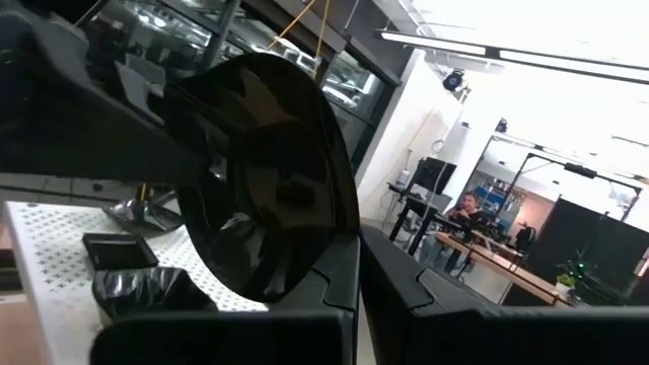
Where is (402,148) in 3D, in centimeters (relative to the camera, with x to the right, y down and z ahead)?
(113.9, -53.3, 525.2)

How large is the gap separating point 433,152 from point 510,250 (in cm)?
275.8

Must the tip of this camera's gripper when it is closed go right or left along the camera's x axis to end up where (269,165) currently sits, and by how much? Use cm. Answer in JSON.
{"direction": "left", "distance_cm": 3.4}

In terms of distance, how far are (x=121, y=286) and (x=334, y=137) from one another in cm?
29.3

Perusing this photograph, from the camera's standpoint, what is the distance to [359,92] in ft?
16.21

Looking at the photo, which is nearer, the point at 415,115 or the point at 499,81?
the point at 499,81

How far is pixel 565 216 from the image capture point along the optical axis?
375.9 centimetres

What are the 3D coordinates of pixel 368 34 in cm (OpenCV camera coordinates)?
(50.3, -195.2, 434.8)

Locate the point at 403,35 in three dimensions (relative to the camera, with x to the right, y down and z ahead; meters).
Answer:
(0.683, -1.379, 3.091)

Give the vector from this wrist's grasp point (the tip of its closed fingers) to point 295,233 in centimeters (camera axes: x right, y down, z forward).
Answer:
(-2.3, 0.0, 1.1)

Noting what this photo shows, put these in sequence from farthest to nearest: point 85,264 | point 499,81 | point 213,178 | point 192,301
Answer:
point 499,81, point 85,264, point 192,301, point 213,178

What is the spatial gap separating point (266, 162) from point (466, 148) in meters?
5.18

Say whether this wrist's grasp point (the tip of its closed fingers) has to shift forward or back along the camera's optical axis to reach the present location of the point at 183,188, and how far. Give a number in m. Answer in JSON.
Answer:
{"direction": "forward", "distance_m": 0.035}

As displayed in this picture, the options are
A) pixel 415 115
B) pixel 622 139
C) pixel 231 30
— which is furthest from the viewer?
pixel 415 115

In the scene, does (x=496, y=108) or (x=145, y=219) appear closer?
(x=145, y=219)

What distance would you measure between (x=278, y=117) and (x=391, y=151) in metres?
5.24

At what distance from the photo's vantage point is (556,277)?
2.75 meters

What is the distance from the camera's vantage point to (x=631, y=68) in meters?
1.94

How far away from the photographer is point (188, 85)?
0.428 ft

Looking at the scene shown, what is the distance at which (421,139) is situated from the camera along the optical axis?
5.24 metres

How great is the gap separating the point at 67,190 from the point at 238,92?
3128 millimetres

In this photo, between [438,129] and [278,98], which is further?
[438,129]

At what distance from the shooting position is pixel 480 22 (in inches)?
142.88

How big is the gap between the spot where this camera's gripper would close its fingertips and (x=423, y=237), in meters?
3.52

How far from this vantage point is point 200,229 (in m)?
0.14

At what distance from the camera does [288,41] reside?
3.82 m

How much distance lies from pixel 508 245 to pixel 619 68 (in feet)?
4.83
